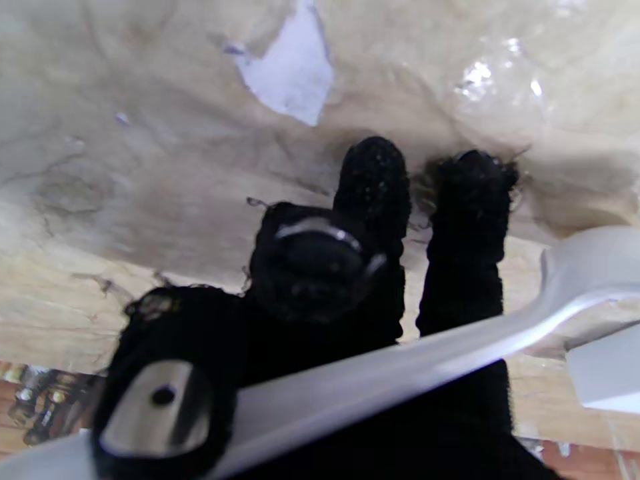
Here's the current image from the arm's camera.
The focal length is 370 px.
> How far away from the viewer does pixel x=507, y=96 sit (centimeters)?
7.7 cm.
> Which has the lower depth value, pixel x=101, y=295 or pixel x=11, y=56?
Pixel x=11, y=56.
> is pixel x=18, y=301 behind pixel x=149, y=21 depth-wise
Yep.
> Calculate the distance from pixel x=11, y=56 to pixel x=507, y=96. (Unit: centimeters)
11.0 cm.
